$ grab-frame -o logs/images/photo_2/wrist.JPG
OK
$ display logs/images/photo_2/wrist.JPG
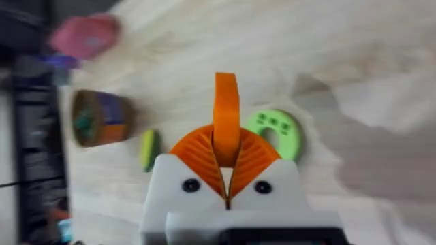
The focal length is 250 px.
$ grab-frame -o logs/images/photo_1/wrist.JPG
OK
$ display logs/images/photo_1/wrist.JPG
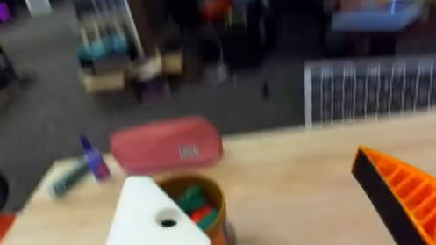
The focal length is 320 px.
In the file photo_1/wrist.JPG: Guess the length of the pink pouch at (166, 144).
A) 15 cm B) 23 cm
B
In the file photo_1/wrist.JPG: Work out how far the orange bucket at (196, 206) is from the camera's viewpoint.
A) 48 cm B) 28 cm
A
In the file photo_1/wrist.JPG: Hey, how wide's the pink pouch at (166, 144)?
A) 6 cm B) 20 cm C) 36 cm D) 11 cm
D
